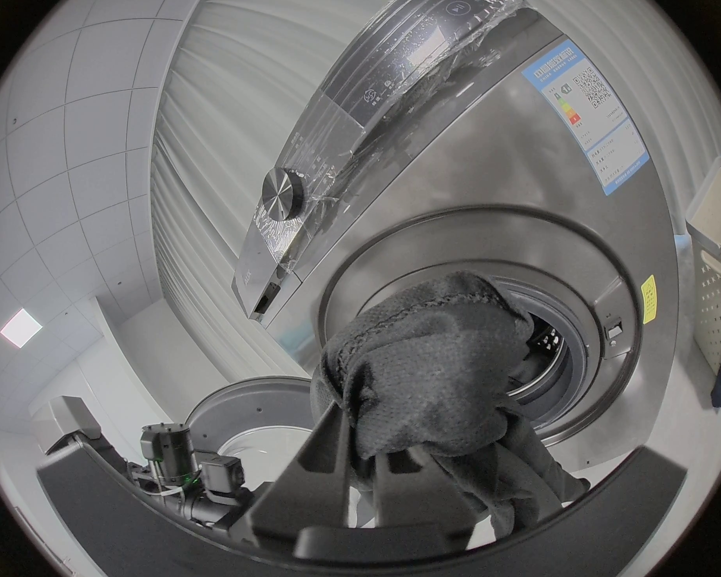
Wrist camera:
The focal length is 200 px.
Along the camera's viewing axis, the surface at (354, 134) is 14.2 cm out.
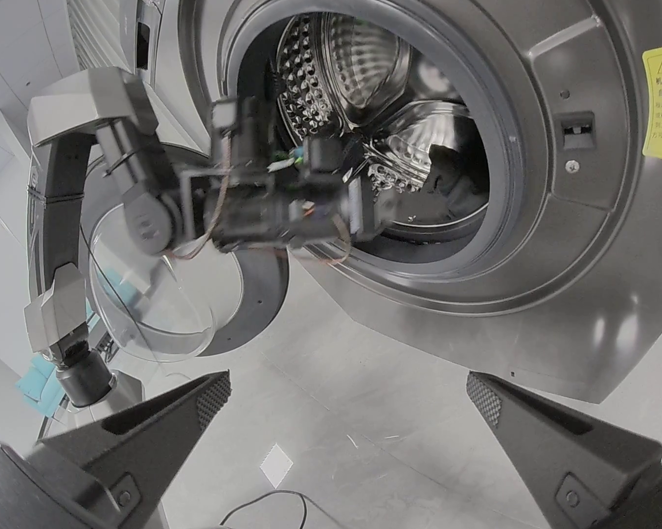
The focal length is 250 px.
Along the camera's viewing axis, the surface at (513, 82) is 9.2 cm out.
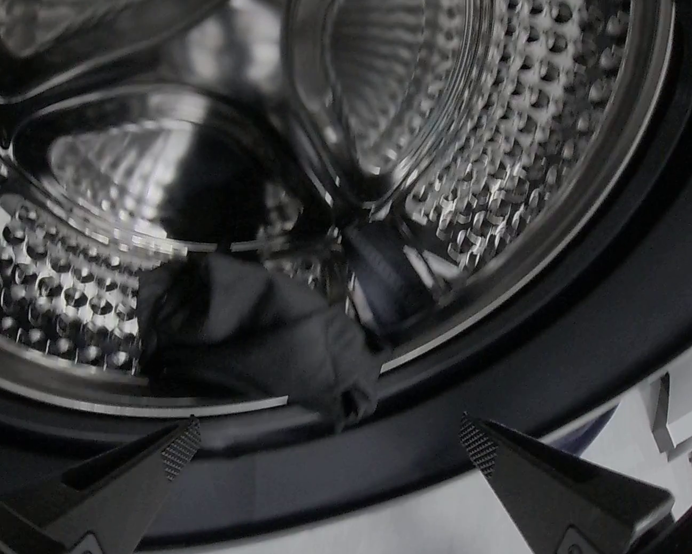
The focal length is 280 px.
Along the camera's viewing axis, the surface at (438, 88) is 26.7 cm out.
